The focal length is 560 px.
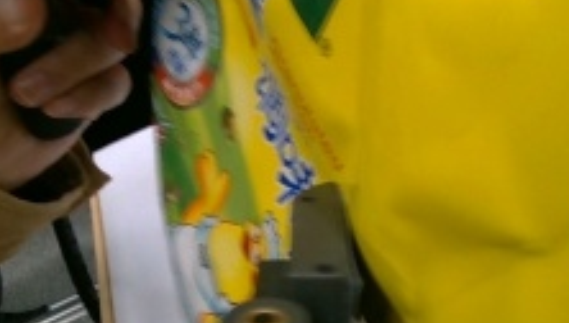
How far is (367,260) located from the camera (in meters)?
0.085

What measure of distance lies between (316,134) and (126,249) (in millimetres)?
281

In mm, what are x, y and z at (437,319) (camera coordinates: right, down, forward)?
(20, 21, 72)

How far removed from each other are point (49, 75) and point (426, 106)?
0.557 ft

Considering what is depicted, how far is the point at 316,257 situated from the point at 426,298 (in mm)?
17

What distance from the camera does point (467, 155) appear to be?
0.210 ft

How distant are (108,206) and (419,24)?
377 mm

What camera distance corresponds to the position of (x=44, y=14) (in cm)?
17.8

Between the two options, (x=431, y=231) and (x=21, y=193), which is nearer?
(x=431, y=231)

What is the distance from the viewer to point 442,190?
0.067m

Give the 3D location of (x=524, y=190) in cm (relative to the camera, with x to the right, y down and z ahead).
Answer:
(2.6, 0.3, 5.9)

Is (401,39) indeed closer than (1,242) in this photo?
Yes

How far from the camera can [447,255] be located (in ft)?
0.229

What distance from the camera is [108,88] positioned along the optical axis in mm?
225

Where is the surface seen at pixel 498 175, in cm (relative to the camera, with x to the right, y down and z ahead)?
(2.4, 0.2, 6.1)

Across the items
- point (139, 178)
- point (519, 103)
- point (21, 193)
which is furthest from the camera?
point (139, 178)

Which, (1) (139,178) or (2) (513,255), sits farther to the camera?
(1) (139,178)

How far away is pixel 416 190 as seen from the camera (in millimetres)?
71

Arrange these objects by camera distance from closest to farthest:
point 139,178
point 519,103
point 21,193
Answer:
point 519,103 < point 21,193 < point 139,178

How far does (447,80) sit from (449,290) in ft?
0.088

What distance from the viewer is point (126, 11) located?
0.210 meters

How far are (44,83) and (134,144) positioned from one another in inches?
10.81

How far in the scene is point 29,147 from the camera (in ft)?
0.763
